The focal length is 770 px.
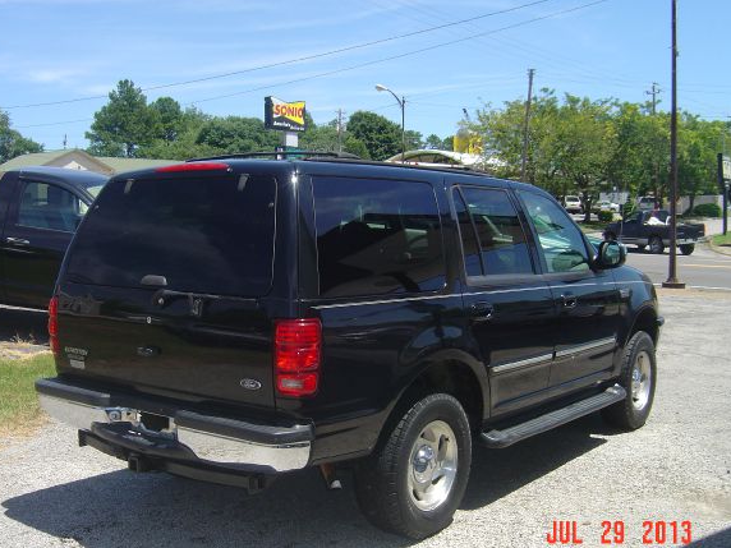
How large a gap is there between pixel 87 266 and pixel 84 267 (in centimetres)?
2

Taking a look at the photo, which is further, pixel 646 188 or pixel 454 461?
pixel 646 188

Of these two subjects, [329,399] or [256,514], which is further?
[256,514]

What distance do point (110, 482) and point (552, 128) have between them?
49.8 meters

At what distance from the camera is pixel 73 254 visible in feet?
14.6

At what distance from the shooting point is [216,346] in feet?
12.0

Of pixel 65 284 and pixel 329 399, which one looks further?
pixel 65 284

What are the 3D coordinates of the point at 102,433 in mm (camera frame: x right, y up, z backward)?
(-1376, -837, -4012)

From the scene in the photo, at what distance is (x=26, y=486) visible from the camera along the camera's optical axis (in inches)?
193

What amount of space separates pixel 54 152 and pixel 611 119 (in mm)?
48753

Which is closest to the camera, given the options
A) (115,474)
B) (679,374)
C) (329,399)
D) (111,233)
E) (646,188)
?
(329,399)

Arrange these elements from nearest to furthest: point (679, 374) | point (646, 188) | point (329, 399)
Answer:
point (329, 399) → point (679, 374) → point (646, 188)

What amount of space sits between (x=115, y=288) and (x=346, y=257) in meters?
1.30

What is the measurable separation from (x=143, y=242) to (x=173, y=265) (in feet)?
1.00

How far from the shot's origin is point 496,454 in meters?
5.84

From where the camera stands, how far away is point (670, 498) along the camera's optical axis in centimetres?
487

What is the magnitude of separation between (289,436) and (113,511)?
1.74 meters

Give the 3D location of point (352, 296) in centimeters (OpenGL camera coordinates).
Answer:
(-7, -11, -374)

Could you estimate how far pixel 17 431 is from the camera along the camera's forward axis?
5929 millimetres

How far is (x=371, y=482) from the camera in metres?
3.91

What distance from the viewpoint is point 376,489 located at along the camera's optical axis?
391 centimetres

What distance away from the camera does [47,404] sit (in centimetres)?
434

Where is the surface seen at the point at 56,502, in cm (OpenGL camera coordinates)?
(-187, -139, -464)
